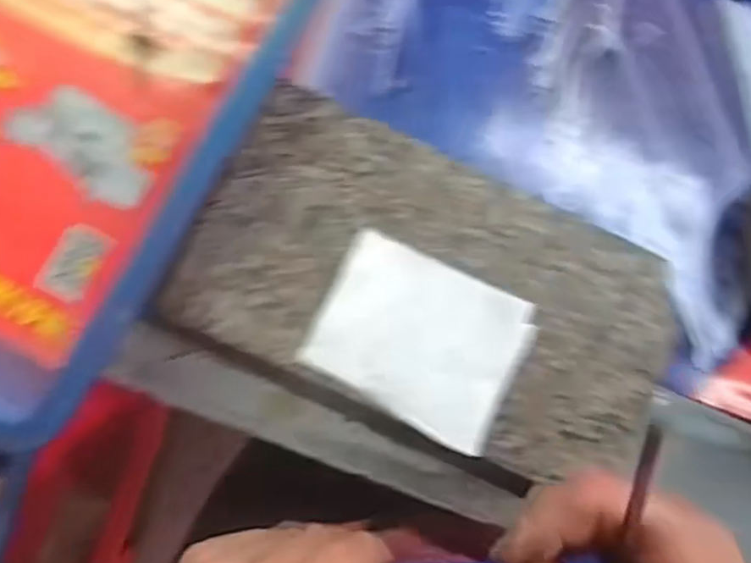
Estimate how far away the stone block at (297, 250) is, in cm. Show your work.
Edges: (207, 197), (647, 412)
Real span: about 25.2 cm
Span in the image = sqrt((647 - 207)^2 + (412 - 197)^2) = 490 px
Focal length: about 650 px
Depth = focal length * real span / span in the image = 650 * 25.2 / 490 = 33.4 cm
